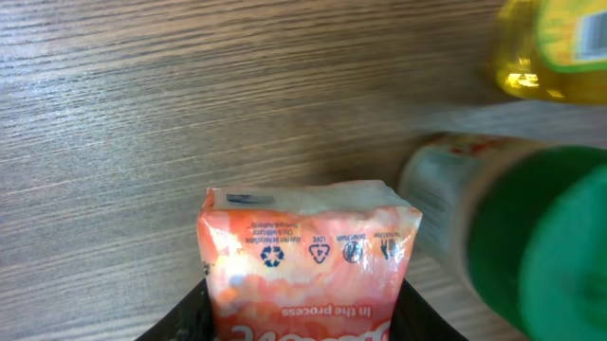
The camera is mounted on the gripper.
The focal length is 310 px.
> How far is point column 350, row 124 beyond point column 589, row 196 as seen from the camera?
roughly 73 millimetres
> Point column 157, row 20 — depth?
roughly 135 millimetres
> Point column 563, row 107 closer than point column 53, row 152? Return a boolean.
false
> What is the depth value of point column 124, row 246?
roughly 152 millimetres
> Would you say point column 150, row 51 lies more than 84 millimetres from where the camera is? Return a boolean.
true
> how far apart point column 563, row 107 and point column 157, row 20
roughly 214 millimetres
